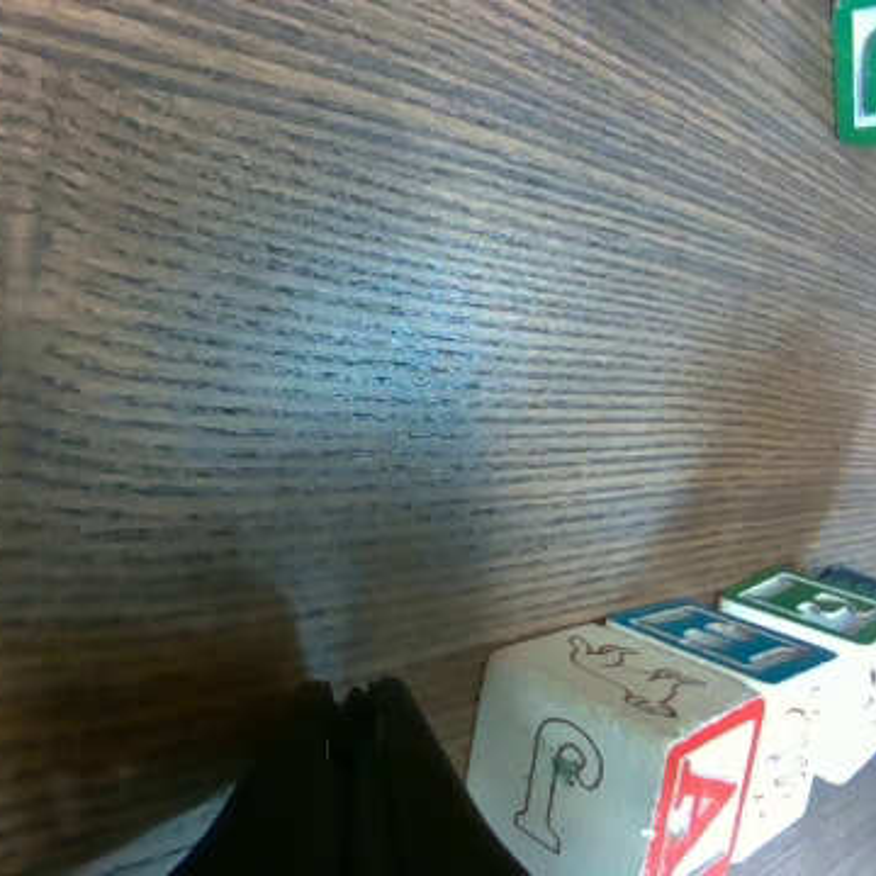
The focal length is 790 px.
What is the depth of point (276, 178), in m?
0.08
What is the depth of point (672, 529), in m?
0.15
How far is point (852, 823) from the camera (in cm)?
28.3
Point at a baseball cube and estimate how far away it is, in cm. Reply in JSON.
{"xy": [614, 740], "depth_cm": 10.5}
